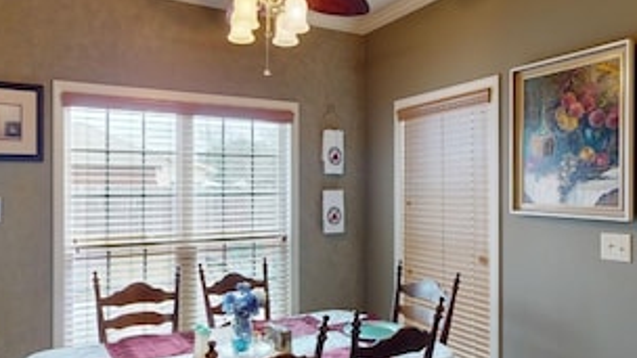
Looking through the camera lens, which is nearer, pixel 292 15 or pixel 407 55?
pixel 292 15

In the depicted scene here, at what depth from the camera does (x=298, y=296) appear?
3.84 metres

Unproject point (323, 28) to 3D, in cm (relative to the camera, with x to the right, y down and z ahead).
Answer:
(2, -108, 409)

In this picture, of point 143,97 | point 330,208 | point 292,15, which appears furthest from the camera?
point 330,208

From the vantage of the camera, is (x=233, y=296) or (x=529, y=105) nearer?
(x=233, y=296)

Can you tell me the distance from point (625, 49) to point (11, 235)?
3.22 metres

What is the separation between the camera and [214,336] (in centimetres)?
241

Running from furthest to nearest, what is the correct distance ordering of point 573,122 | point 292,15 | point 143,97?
1. point 143,97
2. point 573,122
3. point 292,15

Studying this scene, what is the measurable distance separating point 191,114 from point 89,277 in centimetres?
124

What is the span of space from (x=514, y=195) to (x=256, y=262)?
175cm

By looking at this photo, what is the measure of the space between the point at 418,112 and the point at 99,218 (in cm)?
220

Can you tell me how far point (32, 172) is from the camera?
9.83ft

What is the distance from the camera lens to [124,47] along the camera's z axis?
3.32 metres

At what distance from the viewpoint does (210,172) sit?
3.64 m

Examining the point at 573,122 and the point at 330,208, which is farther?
the point at 330,208

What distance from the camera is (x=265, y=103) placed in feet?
12.5

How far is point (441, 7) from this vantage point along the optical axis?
361 centimetres

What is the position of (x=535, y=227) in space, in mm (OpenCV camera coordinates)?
(1140, 273, 2953)

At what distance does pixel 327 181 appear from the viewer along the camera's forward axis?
406 centimetres

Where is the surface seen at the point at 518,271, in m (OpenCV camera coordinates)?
(1.09, 0.52, 3.03)

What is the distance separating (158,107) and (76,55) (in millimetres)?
552

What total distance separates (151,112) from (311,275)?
1606mm

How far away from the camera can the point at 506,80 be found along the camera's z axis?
3143 millimetres
